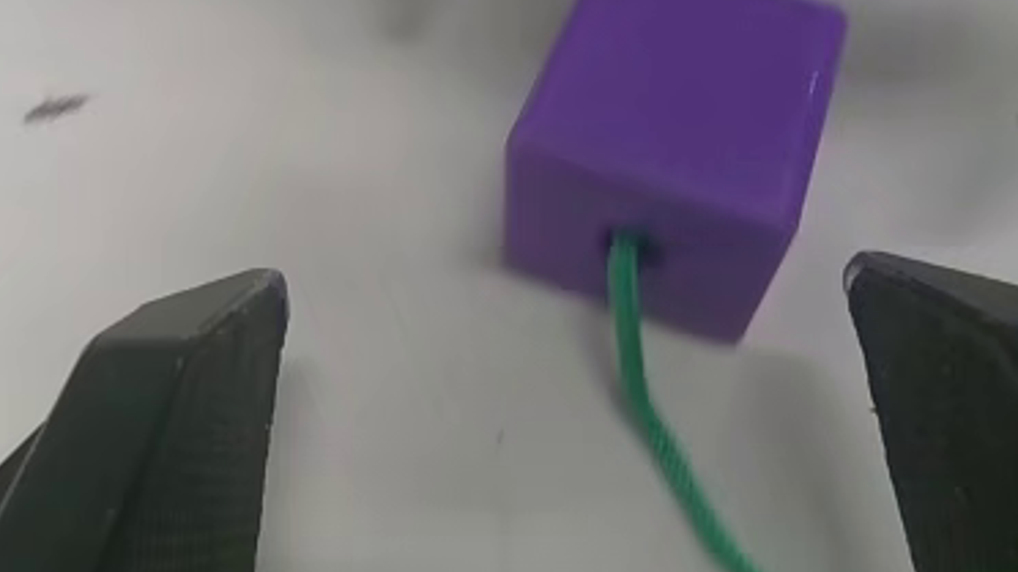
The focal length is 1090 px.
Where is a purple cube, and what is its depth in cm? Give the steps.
Position in the image: (671, 121)
Edges: (529, 98), (807, 182)
Apparent size = sqrt((807 - 529)**2 + (182 - 98)**2) = 290 px
Physical size ~ 2.9 cm
Depth = focal length * physical size / apparent size = 1090 * 2.9 / 290 = 10.9 cm
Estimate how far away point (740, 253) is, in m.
0.11
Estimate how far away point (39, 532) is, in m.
0.06
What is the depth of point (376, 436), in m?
0.12
